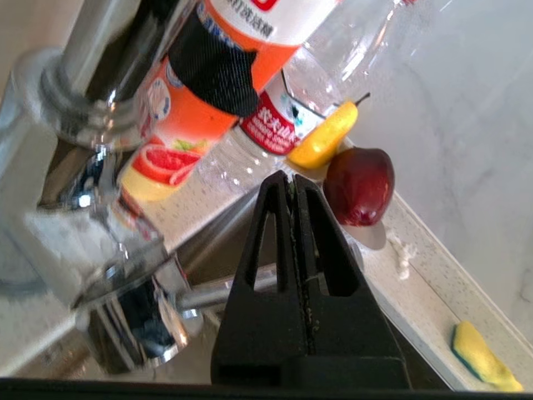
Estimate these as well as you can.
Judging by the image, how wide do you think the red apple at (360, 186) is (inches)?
2.9
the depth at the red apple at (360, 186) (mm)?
365
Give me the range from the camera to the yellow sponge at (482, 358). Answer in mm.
389
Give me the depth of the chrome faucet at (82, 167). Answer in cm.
11.5
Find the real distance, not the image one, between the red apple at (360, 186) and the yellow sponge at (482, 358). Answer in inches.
9.3
